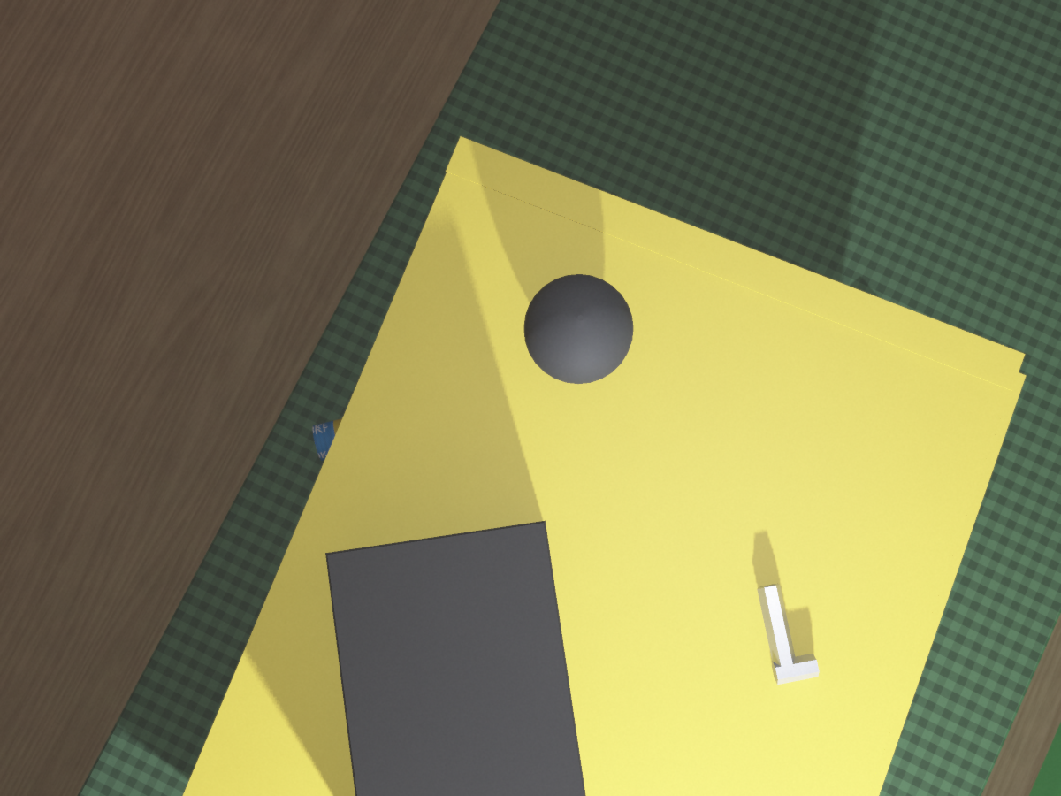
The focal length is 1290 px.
1. Taking depth into account, what's the distance between the hex key at [782, 640] and the point at [973, 669] (centimetres)? Just the number.
45.7
2. How far does the point at [405, 235] sit from the ball at [578, 328] (centimetres)? Just the number.
47.9
3. In this picture, how far from the camera is the hex key at [782, 640] (centimetres)? Just the number.
51.8
4. What's the range from the camera to the point at [590, 411] (centimetres)? Just the number.
53.9
5. Depth to the ball at [578, 328], please. [centimetres] Just the number.
50.0
6. I'd like the distance from the camera to the point at [102, 187]. [centimetres] Just the number.
158.7
7. Estimate how far from the lens the point at [969, 494] is. [centimetres] Just the number.
53.4
8. What's the z-distance of the point at [973, 669] from the camera (centimetres)? Just the number.
91.2
